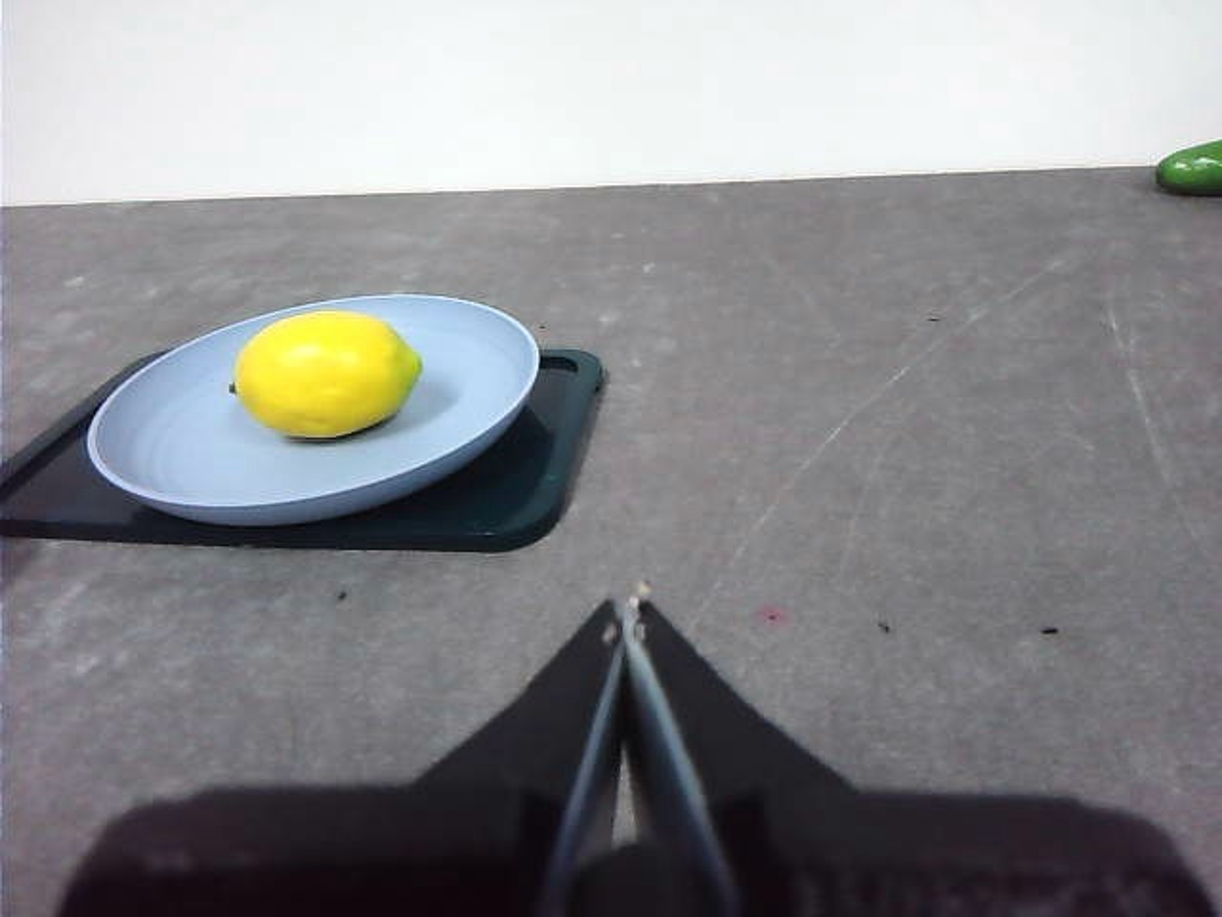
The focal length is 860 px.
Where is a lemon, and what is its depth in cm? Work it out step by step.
Pixel: (327, 373)
Edges: (327, 310), (327, 438)
Size in the image = 438 - 310 = 128 px
Real size ≈ 5.8 cm
Distance = focal length · real size / size in the image = 860 · 5.8 / 128 = 39.0 cm
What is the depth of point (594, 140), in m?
0.75
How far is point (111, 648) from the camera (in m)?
0.31
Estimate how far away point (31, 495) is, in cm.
39.3
